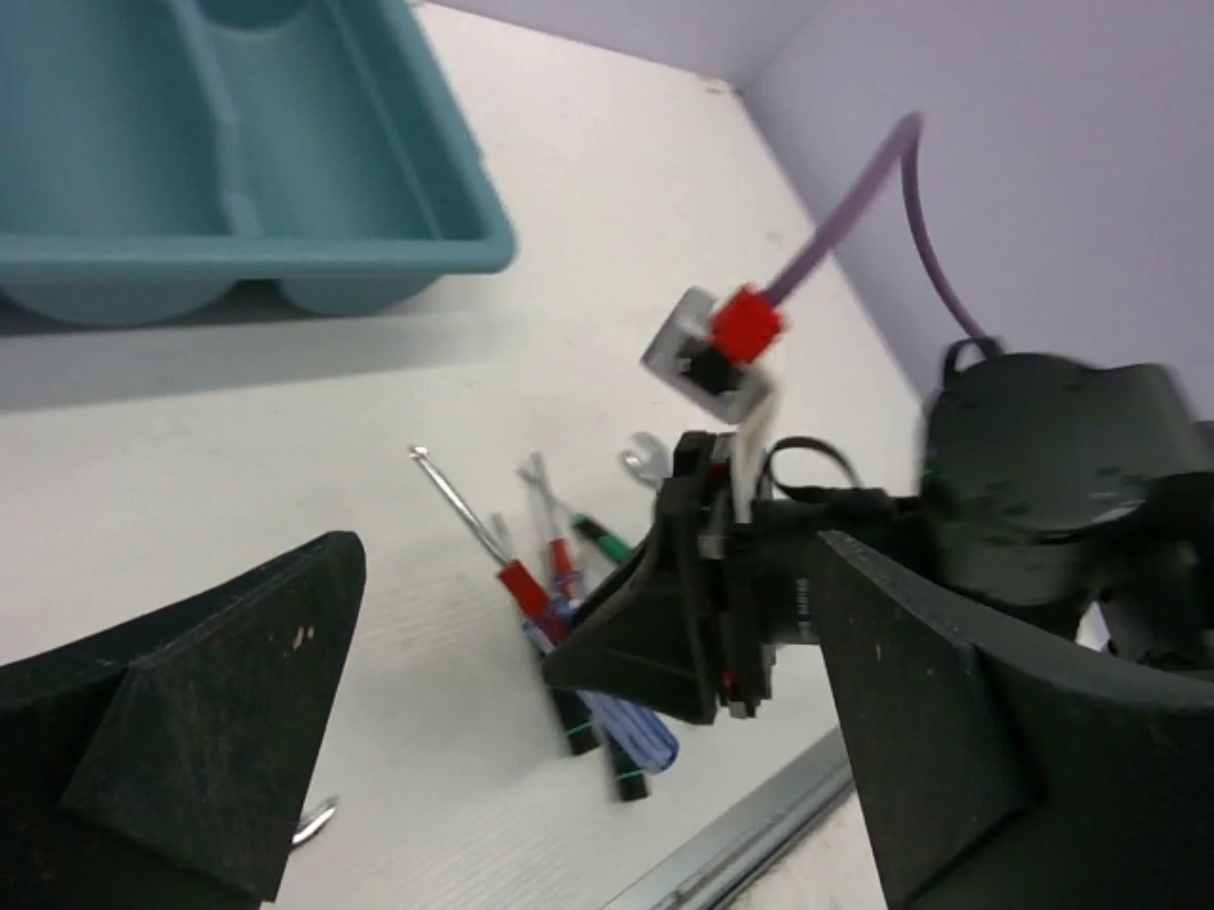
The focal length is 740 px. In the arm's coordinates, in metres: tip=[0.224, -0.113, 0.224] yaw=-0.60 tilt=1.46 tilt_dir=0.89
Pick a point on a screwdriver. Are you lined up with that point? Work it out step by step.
Screwdriver: pixel (588, 529)
Where the gripper would land if lowered vertically: (275, 741)
Gap right in the image: about 0.154 m
Gap up in the image: about 0.144 m
Image right, in the arm's axes = (cos(yaw), sin(yaw)) = (cos(-0.60), sin(-0.60)) = (0.825, -0.565)
Image up, in the arm's axes = (-sin(yaw), cos(yaw)) = (0.565, 0.825)
Move = gap right * image right + gap up * image up = 0.154 * (0.825, -0.565) + 0.144 * (0.565, 0.825) = (0.208, 0.032) m
Target = tip + move = (0.224, -0.113) + (0.208, 0.032) = (0.432, -0.081) m
Distance to move = sqrt(0.208^2 + 0.032^2) = 0.210 m
Lined up (within 0.02 m)? 0.210 >= 0.02, so no
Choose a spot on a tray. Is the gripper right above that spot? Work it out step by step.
Tray: pixel (196, 146)
Where the gripper would land if lowered vertically: (275, 741)
Gap right in the image: about -0.110 m
Gap up in the image: about 0.252 m
Image right, in the arm's axes = (cos(yaw), sin(yaw)) = (cos(-0.60), sin(-0.60)) = (0.825, -0.565)
Image up, in the arm's axes = (-sin(yaw), cos(yaw)) = (0.565, 0.825)
Move = gap right * image right + gap up * image up = -0.110 * (0.825, -0.565) + 0.252 * (0.565, 0.825) = (0.052, 0.270) m
Target = tip + move = (0.224, -0.113) + (0.052, 0.270) = (0.276, 0.157) m
Distance to move = sqrt(0.052^2 + 0.270^2) = 0.275 m
Lined up (within 0.02 m)? 0.275 >= 0.02, so no
